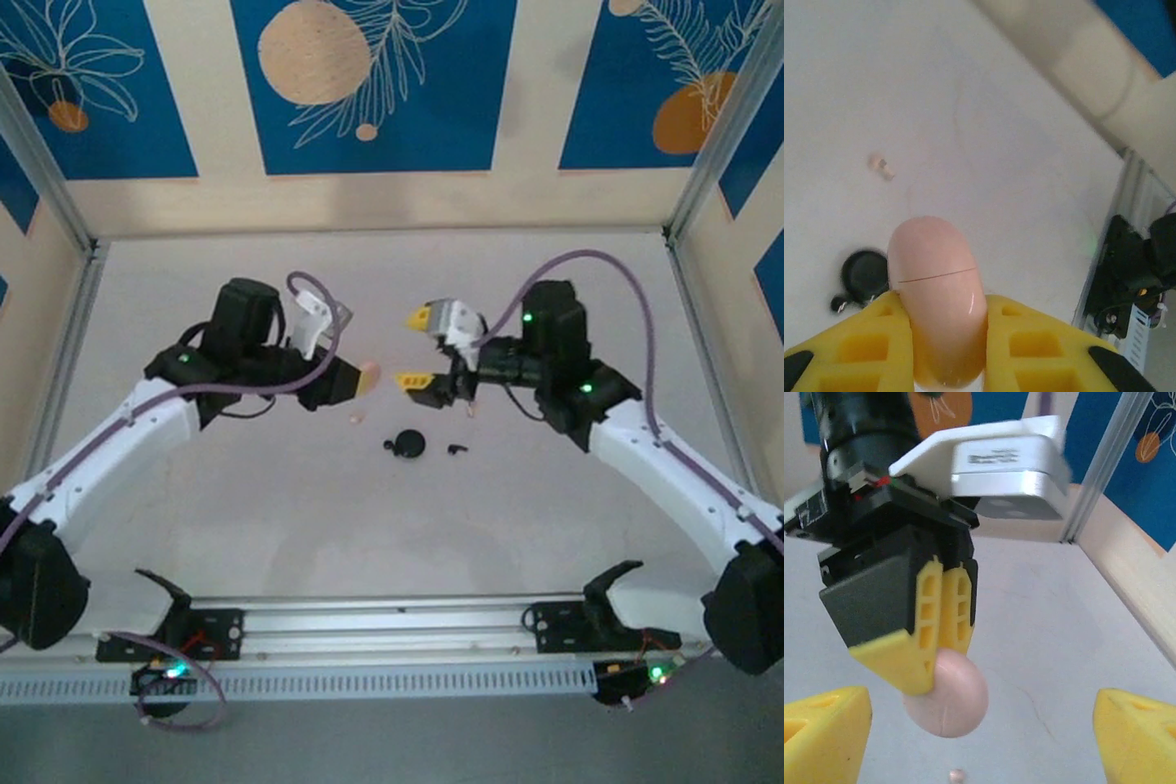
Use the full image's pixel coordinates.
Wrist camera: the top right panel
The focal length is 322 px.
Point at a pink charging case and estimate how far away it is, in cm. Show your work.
Location: (935, 310)
Opposite edges: (909, 316), (980, 280)
Size in pixels = √((980 - 909)² + (316 - 280)²) = 80 px
Actual size ≈ 1.9 cm
Distance from the camera = focal length × actual size / size in pixels = 322 × 1.9 / 80 = 7.6 cm
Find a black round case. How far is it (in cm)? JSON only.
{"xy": [864, 272], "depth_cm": 29.1}
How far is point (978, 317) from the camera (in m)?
0.074
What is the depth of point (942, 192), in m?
0.394
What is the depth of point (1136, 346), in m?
0.444
